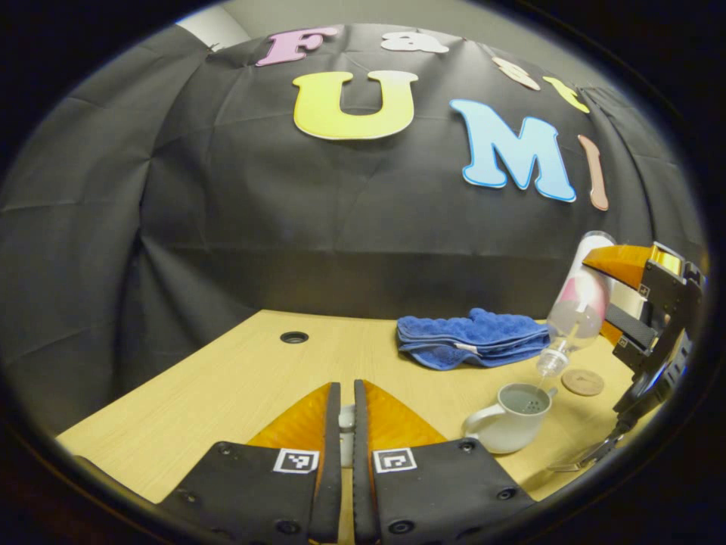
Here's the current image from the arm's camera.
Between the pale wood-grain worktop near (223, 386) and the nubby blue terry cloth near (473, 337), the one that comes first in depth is the pale wood-grain worktop.
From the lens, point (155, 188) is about forty-nine centimetres away.
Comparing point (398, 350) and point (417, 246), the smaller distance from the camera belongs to point (398, 350).
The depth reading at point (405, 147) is fifty-two centimetres.
